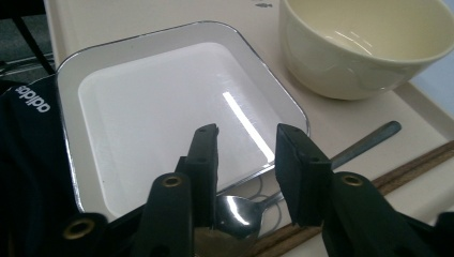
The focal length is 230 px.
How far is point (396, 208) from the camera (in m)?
0.152
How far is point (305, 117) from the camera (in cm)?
18.6
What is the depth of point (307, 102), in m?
0.196
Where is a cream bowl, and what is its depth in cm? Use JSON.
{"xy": [360, 44], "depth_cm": 22.3}
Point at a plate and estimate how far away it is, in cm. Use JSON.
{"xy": [156, 84], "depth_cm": 19.7}
